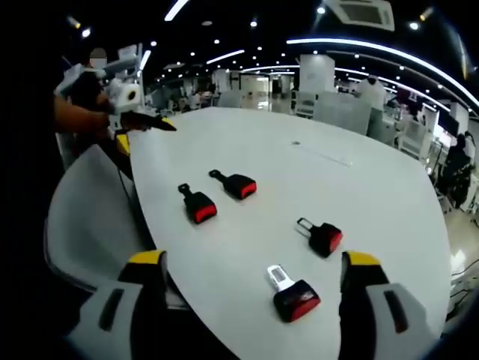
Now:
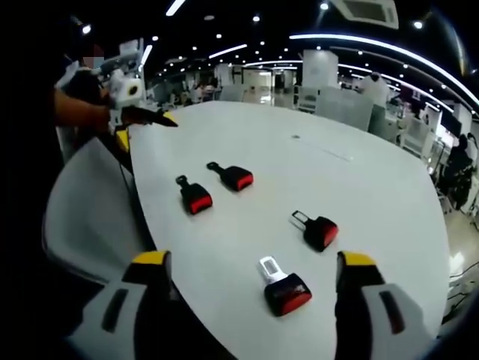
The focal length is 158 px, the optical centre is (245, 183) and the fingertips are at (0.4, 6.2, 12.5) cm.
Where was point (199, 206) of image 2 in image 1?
[203, 215]
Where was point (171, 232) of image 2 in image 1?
[176, 241]
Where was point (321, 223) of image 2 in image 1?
[326, 229]
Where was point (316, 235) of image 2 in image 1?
[321, 242]
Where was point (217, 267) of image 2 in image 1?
[224, 276]
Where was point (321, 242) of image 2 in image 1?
[326, 248]
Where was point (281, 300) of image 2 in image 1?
[290, 306]
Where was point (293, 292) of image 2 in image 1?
[302, 298]
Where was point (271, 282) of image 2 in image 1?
[279, 290]
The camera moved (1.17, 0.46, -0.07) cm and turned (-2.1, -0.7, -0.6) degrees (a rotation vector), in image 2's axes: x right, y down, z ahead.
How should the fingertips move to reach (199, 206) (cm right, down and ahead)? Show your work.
Match in image 1: (203, 215)
Lens distortion: small
Corrected for the turn = (203, 215) rotated by (2.1, 0.7, 0.6) degrees = (205, 208)
Disparity in x = 205 - 199 = 6 px, too small to triangulate
Depth by eye ≈ 29.3 cm
Right of the camera ≈ -8.9 cm
Down from the camera ≈ 4.4 cm
From the fingertips = (right, down, depth) - fingertips = (-8.9, 4.4, 29.3) - (0.4, 6.2, 12.5) = (-9.3, -1.8, 16.8) cm
Is that point where the fingertips would close? no
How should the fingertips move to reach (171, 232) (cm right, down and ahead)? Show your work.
Match in image 1: (176, 241)
Lens distortion: too large to triangulate
Depth by eye ≈ 25.9 cm
Right of the camera ≈ -13.6 cm
Down from the camera ≈ 9.0 cm
From the fingertips = (right, down, depth) - fingertips = (-13.6, 9.0, 25.9) - (0.4, 6.2, 12.5) = (-14.0, 2.8, 13.4) cm
Is that point where the fingertips would close? no
